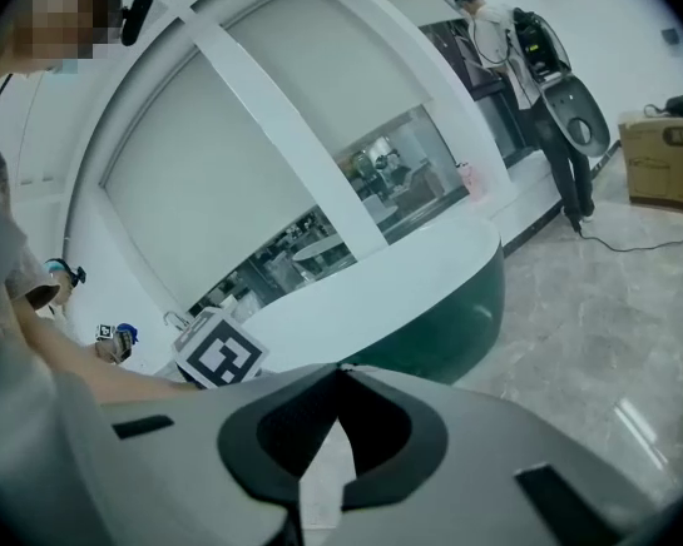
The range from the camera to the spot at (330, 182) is 0.929 metres.
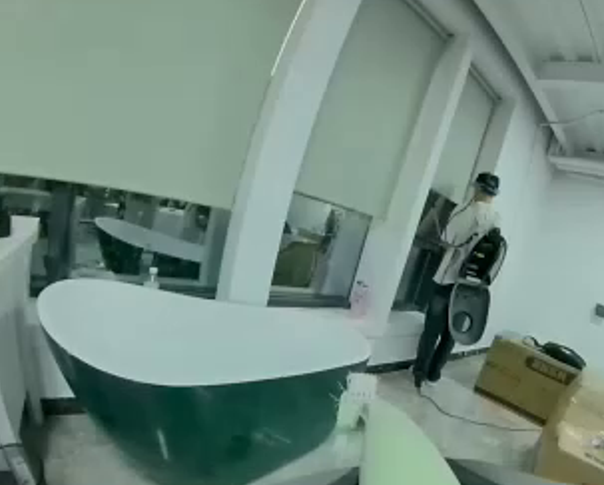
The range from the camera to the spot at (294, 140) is 1.459 metres.
